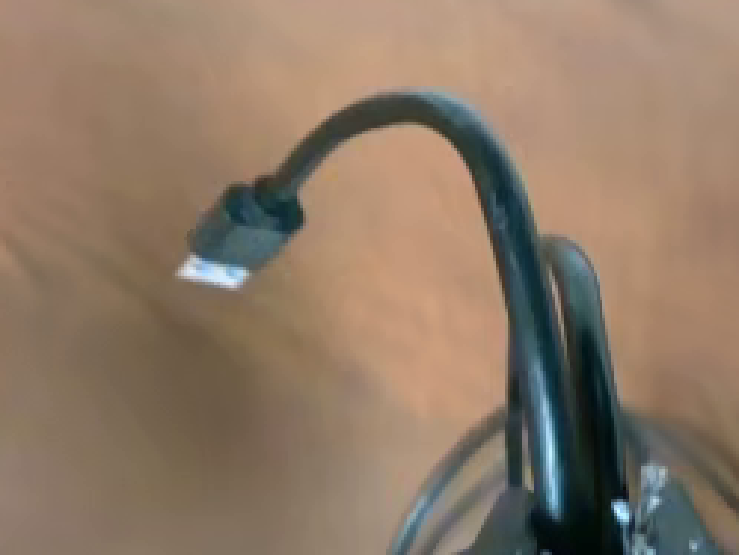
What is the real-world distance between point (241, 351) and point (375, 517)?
0.325 ft

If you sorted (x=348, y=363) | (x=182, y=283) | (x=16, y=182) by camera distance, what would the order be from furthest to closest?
(x=16, y=182) → (x=182, y=283) → (x=348, y=363)

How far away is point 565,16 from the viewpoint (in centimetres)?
48.8

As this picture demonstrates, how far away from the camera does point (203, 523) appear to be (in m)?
0.427

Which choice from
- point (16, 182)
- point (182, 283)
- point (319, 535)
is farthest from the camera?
point (16, 182)

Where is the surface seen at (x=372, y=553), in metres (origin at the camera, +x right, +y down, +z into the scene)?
(0.003, 0.112, 0.404)

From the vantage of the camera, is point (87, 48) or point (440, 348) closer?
point (440, 348)

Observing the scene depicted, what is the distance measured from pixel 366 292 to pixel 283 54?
0.146 m

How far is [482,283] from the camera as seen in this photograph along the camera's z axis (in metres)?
0.440

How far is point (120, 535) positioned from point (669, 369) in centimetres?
24.1

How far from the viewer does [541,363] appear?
0.087 meters

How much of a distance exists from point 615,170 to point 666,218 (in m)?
0.034

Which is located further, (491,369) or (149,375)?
(149,375)

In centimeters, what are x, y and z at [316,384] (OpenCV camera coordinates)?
(-2.1, 4.7, 43.9)

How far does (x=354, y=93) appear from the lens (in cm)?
49.7

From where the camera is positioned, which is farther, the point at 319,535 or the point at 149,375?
the point at 149,375

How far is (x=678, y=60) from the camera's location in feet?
1.517

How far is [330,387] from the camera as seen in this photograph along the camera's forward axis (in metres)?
0.437

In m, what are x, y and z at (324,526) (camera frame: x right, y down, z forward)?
(-0.016, 0.103, 0.413)

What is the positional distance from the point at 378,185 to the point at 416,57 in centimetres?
7.6

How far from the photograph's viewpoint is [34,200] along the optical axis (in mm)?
513

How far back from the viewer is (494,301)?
0.435 meters

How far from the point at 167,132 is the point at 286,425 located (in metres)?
0.171
